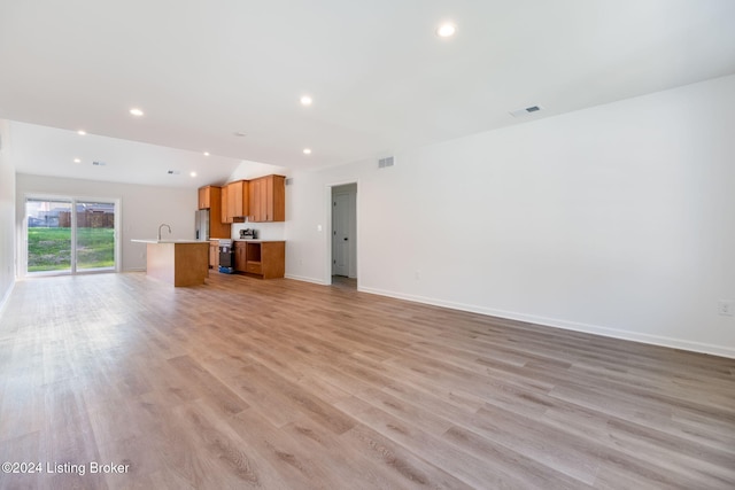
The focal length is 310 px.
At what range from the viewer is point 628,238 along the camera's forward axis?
3.20 meters

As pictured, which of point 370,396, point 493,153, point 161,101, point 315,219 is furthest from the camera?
point 315,219

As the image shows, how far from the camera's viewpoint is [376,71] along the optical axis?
8.63 ft

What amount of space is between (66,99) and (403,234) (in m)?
4.37

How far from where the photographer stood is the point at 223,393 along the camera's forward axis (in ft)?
6.82

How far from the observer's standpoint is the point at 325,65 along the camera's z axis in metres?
2.55

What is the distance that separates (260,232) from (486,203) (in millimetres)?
6236

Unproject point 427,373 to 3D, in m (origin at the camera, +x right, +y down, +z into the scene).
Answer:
(0.47, 1.00, 2.41)

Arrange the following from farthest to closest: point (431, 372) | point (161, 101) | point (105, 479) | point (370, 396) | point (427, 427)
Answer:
1. point (161, 101)
2. point (431, 372)
3. point (370, 396)
4. point (427, 427)
5. point (105, 479)

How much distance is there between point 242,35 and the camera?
2.16 metres

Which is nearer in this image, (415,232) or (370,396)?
(370,396)

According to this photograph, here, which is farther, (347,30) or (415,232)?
(415,232)

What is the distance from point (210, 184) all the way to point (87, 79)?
742 centimetres

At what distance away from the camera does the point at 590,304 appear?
341 centimetres

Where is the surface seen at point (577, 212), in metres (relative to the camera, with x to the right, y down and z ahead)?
(2.35, -0.36, 3.49)

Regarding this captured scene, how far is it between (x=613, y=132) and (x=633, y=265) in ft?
4.57

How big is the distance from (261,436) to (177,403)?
693mm

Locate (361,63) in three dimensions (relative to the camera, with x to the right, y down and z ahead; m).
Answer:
(-0.05, -1.46, 2.51)

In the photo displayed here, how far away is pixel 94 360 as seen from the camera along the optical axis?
8.39ft

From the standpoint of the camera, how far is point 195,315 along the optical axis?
4047 millimetres

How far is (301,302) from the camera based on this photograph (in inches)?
192

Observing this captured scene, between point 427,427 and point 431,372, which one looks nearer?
point 427,427

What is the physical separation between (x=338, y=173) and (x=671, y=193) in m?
4.89
